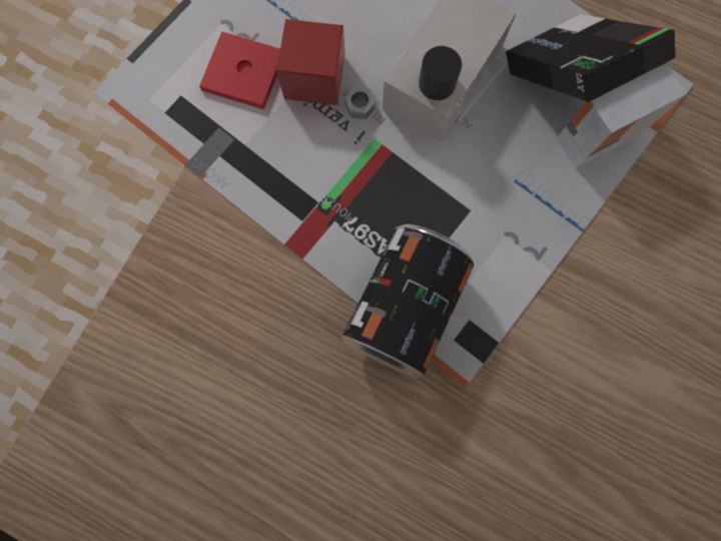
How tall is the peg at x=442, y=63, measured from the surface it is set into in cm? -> 3.1
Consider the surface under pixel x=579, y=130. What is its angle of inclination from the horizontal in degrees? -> 90
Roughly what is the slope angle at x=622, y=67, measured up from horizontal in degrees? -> 44
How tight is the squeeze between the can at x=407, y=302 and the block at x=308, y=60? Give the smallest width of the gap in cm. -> 14.2
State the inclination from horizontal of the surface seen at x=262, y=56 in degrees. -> 0
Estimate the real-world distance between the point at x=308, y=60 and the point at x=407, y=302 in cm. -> 23.3
